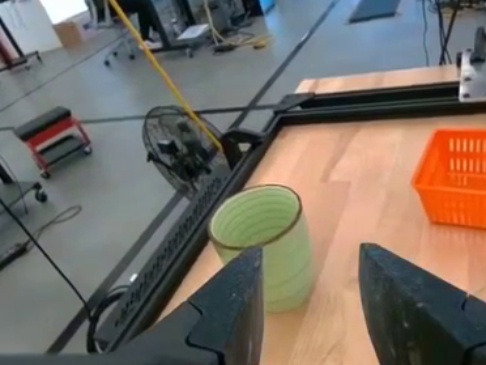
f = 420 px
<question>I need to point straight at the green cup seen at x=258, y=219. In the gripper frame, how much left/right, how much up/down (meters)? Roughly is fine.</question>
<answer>left: 0.02 m, then down: 0.11 m</answer>
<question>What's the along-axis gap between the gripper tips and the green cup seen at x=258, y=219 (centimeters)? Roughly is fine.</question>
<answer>27 cm</answer>
